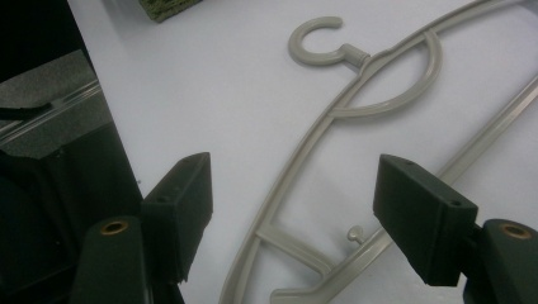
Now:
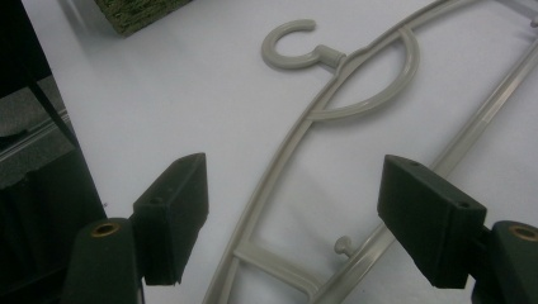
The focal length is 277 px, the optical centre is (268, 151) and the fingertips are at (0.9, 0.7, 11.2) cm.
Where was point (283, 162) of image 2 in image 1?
[304, 155]
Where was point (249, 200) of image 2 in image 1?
[271, 187]
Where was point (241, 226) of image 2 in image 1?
[264, 210]
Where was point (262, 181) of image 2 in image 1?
[284, 171]
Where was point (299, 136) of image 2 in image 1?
[320, 131]
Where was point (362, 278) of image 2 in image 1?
[369, 264]
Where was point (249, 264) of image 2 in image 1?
[269, 244]
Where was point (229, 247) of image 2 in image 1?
[251, 228]
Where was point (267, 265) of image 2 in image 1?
[285, 246]
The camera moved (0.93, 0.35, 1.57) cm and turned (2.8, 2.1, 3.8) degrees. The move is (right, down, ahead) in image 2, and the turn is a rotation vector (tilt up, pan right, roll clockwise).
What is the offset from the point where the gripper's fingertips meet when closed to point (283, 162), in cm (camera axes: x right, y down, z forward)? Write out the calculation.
In image 1: (304, 155)
Lens distortion: small
Without the rotation = (304, 155) rotated by (-2.8, -2.1, -3.8) degrees = (294, 166)
Shift in x = 294 − 283 = 11 px
Pixels from centre = 294 − 268 = 26 px
Depth = (focal length × move right − pixels from centre × move ahead) ÷ shift = (277 × 0.93 − 26 × 1.57) ÷ 11 = (257.61 − 40.82) ÷ 11 = 216.79 ÷ 11 = 19.7 cm
Right of the camera = (x − centre x) × depth ÷ focal length = (283 − 268) × 19.7 ÷ 277 = 1.1 cm
Down from the camera = (y − centre y) × depth ÷ focal length = (162 − 151) × 19.7 ÷ 277 = 0.8 cm
From the fingertips = (right, down, depth) − fingertips = (1.1, 0.8, 19.7) − (0.9, 0.7, 11.2) = (0.2, 0.1, 8.5) cm
If I closed now, would that point be between the fingertips? no
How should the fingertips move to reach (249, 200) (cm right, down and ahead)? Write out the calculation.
In image 1: (271, 187)
Lens distortion: small
Without the rotation = (271, 187) rotated by (-2.8, -2.1, -3.8) degrees = (264, 201)
Shift in x = 264 − 249 = 15 px
Pixels from centre = 264 − 268 = -4 px
Depth = (focal length × move right − pixels from centre × move ahead) ÷ shift = (277 × 0.93 − (-4) × 1.57) ÷ 15 = (257.61 − (-6.28)) ÷ 15 = 263.89 ÷ 15 = 17.6 cm
Right of the camera = (x − centre x) × depth ÷ focal length = (249 − 268) × 17.6 ÷ 277 = -1.2 cm
Down from the camera = (y − centre y) × depth ÷ focal length = (200 − 151) × 17.6 ÷ 277 = 3.1 cm
From the fingertips = (right, down, depth) − fingertips = (-1.2, 3.1, 17.6) − (0.9, 0.7, 11.2) = (-2.1, 2.4, 6.4) cm
If I closed now, would that point be between the fingertips? no
